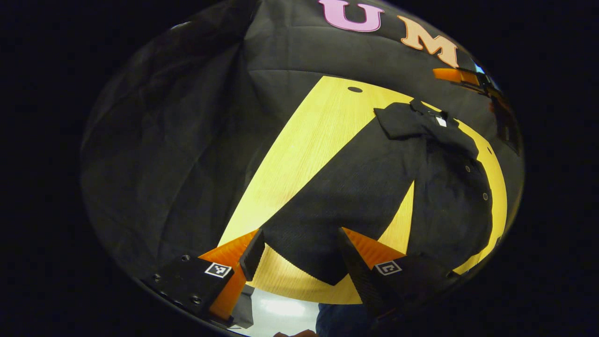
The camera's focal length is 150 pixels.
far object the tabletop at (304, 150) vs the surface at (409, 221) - the tabletop at (304, 150)
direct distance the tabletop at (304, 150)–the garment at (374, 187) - 0.132 m
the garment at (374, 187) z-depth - 0.190 m
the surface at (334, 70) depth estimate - 0.533 m
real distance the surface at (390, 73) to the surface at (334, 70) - 0.272 m
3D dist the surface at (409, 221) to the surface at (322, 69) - 0.737 m
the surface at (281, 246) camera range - 0.149 m
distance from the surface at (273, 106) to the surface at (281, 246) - 0.788 m
